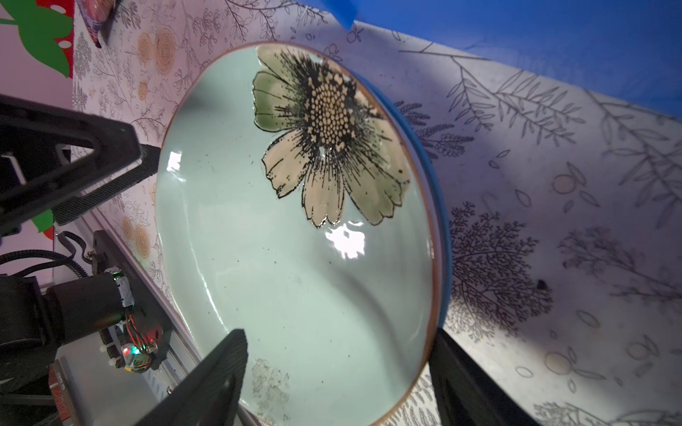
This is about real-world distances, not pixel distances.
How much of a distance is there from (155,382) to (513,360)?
393 mm

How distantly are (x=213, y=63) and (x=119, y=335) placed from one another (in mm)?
360

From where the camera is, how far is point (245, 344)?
3.71 inches

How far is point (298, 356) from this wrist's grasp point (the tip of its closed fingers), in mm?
62

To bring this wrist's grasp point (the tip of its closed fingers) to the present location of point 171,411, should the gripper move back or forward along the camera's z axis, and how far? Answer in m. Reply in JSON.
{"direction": "back", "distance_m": 0.036}

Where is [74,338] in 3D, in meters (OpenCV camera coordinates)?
(-0.287, 0.134, 0.261)

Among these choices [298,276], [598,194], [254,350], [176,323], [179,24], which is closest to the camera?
[598,194]

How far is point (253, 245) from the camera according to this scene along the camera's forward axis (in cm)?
15.4

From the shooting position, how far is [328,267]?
126 mm

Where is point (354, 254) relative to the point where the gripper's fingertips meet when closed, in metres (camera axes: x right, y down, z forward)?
(0.010, -0.029, 0.022)

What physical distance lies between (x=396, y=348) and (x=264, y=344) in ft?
0.31

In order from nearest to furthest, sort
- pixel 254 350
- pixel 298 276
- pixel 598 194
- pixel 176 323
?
1. pixel 598 194
2. pixel 298 276
3. pixel 254 350
4. pixel 176 323

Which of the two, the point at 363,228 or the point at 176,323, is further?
the point at 176,323

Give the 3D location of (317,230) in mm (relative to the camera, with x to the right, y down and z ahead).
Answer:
(-10, 11, 128)

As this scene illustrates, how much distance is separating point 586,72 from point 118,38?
41.4 centimetres

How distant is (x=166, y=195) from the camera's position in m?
0.17

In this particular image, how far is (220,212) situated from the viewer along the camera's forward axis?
165 mm

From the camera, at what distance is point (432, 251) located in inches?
3.39

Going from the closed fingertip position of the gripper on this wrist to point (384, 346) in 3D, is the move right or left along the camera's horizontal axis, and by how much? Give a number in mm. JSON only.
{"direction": "right", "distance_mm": 23}

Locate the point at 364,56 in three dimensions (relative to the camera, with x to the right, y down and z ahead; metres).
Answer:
(0.015, -0.079, 0.134)

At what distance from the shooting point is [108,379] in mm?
396

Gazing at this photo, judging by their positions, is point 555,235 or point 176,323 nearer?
point 555,235

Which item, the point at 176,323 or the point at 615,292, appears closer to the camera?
the point at 615,292

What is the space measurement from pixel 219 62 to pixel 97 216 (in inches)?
15.12

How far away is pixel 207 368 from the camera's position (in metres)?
0.07

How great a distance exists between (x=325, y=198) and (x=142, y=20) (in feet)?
0.95

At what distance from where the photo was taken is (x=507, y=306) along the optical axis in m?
0.11
